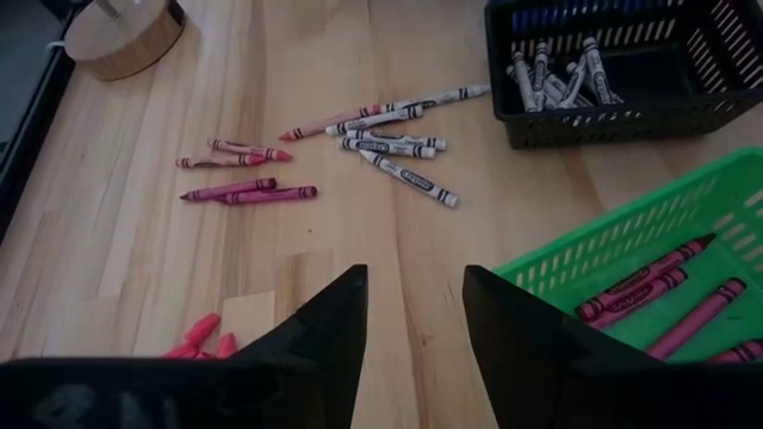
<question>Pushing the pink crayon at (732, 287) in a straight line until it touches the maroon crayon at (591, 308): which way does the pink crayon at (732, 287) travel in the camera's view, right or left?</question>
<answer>Left.</answer>
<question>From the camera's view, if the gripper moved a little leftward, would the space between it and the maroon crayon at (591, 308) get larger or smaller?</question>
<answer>Larger.</answer>
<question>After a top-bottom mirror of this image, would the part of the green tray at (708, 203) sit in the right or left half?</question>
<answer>Right.</answer>
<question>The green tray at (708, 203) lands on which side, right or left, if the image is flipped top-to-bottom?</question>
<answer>Right.</answer>
